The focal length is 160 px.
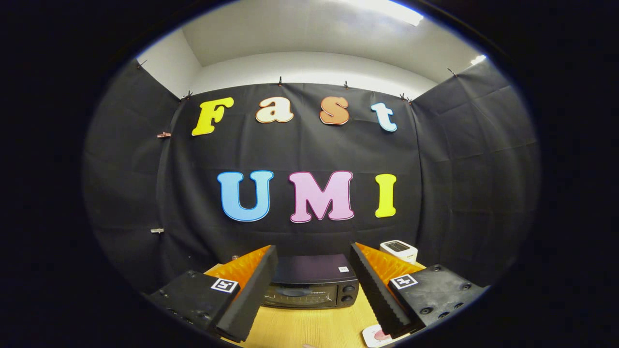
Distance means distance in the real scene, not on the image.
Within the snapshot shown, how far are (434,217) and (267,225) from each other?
3.707ft

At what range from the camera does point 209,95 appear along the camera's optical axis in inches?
35.57

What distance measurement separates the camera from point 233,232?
2.536 ft

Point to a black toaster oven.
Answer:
(312, 282)

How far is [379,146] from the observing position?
3.375 ft

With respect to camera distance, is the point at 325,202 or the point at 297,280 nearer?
the point at 297,280

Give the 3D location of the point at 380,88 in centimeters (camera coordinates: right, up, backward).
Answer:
(68.1, 107.4, -124.2)

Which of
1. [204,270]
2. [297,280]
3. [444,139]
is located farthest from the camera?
[444,139]

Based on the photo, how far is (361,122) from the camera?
41.57 inches

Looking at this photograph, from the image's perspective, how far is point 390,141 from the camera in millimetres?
1058

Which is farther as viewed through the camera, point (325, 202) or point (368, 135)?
point (368, 135)

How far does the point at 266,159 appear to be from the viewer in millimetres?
886

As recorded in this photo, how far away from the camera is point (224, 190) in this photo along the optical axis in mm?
810

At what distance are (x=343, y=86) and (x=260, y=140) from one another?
0.90 m

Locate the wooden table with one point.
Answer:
(309, 328)

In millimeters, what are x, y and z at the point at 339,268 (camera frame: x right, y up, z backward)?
(87, -347, -457)

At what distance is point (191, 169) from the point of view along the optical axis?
792mm

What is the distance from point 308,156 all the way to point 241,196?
46.9 centimetres

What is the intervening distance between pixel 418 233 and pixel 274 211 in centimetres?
103.9

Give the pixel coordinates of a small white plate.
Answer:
[375, 336]
